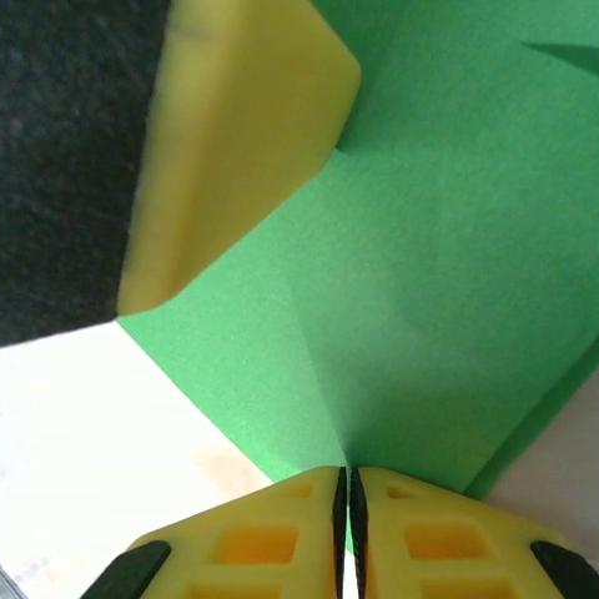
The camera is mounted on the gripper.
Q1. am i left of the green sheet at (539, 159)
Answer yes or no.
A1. Yes

